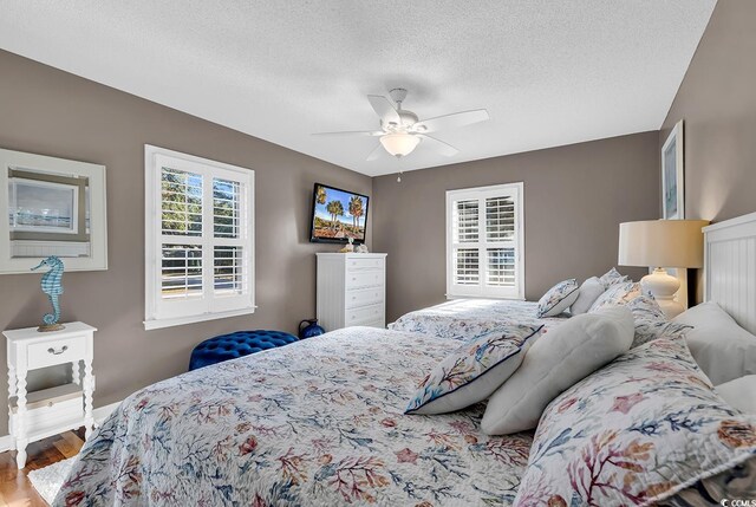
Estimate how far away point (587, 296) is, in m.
3.148
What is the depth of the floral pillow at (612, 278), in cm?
327.3
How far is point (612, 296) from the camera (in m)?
2.566
